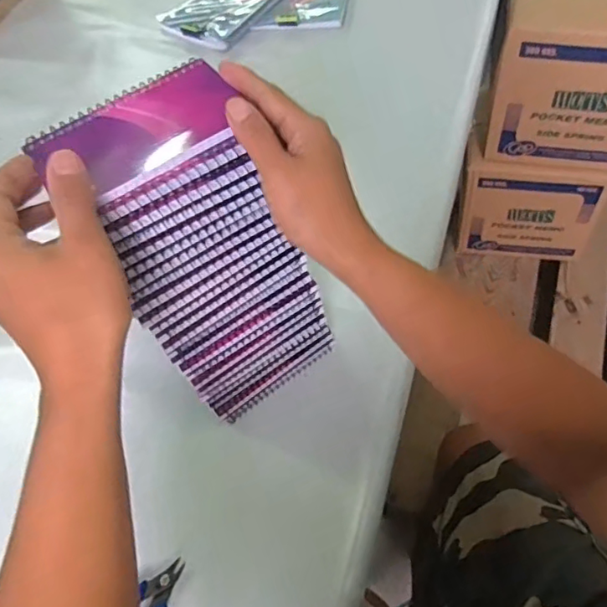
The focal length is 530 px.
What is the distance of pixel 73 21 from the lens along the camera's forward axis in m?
0.990

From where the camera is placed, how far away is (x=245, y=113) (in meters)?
0.315

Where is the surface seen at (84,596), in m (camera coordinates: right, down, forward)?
(-0.099, 0.136, 0.264)

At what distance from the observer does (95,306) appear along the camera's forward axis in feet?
0.933

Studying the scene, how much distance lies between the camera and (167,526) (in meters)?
0.467

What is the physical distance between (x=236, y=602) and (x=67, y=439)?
10.09 inches

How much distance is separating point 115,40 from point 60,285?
80.8cm

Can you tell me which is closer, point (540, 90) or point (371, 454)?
point (371, 454)

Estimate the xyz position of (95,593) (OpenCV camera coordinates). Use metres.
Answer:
(-0.096, 0.136, 0.268)

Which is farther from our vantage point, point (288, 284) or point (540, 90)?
point (540, 90)

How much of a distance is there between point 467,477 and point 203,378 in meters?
0.356

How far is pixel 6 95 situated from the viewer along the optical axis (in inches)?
34.14

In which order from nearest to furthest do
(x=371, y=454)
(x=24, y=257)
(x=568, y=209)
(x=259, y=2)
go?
1. (x=24, y=257)
2. (x=371, y=454)
3. (x=259, y=2)
4. (x=568, y=209)

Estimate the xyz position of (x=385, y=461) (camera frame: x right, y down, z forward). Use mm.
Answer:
(78, 144, 484)

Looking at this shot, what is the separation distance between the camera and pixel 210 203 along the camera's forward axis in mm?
338

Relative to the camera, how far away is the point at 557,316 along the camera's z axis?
120.7cm

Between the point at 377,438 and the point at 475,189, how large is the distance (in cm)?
80.4

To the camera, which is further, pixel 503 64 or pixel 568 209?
pixel 568 209

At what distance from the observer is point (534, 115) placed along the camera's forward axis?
3.135ft

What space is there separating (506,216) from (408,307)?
0.964m

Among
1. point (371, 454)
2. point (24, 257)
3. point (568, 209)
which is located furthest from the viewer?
point (568, 209)

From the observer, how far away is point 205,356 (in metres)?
0.442

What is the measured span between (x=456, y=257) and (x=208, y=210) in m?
1.087
